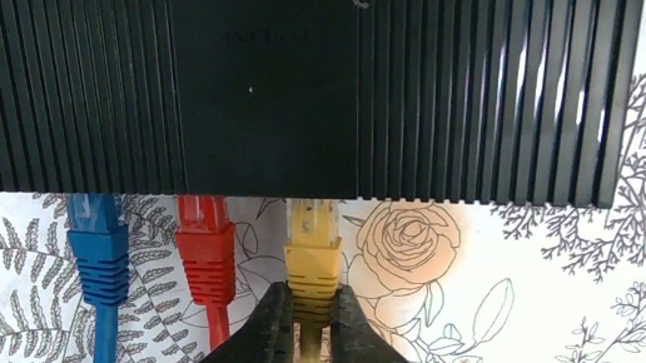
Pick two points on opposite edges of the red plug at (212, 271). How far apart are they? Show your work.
Physical size: about 1.3 cm
Endpoints: (185, 272), (234, 271)
Apparent size = sqrt((234 - 185)^2 + (272 - 271)^2) = 49 px
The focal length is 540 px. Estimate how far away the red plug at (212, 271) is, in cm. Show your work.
Distance = focal length * physical size / apparent size = 540 * 1.3 / 49 = 14.3 cm
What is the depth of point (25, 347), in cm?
17.9
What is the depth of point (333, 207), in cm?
13.0
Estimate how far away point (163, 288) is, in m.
0.162
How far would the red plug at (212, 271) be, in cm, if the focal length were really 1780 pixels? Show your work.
Distance = focal length * physical size / apparent size = 1780 * 1.3 / 49 = 47.2 cm
